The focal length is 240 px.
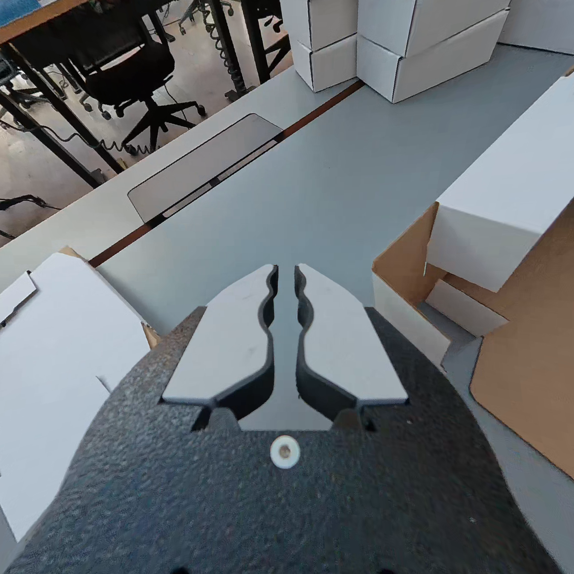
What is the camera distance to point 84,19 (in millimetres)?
995

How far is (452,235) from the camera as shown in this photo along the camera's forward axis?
0.14m

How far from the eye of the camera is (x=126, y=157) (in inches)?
73.89

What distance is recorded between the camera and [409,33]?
0.28m

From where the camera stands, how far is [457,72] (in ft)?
1.14

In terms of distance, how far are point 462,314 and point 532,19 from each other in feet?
1.48

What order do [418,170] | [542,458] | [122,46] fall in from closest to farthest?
[542,458], [418,170], [122,46]

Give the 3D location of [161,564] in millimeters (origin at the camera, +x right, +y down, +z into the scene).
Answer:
(-19, 42, 36)

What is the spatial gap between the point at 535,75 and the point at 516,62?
4.3 centimetres

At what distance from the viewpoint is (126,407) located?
6.0cm

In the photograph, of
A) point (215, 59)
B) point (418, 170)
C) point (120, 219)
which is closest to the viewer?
point (418, 170)

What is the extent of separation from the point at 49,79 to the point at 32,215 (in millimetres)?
2168

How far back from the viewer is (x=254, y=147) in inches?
14.79

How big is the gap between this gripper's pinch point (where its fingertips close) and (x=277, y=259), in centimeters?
12.8

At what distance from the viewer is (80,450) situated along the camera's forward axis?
0.173 feet

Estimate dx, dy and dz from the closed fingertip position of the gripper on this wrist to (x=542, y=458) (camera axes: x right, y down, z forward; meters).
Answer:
(0.164, 0.121, 0.012)

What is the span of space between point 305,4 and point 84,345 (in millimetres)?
496

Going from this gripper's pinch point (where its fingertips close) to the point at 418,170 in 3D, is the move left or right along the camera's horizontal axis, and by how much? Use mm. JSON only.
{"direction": "right", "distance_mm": 157}

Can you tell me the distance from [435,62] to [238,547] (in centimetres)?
49.2

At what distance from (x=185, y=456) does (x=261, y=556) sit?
0.02 metres

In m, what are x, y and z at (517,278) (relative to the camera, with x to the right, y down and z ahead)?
(0.198, -0.007, 0.207)

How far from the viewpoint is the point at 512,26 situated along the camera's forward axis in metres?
0.34

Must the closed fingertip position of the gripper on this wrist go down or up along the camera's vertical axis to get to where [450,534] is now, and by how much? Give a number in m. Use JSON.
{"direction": "down", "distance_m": 0.051}

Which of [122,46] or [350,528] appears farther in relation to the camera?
[122,46]

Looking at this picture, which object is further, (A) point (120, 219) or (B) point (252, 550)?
(A) point (120, 219)

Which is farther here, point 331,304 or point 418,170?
point 418,170

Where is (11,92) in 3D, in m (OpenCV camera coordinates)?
(-2.788, -1.971, 2.437)
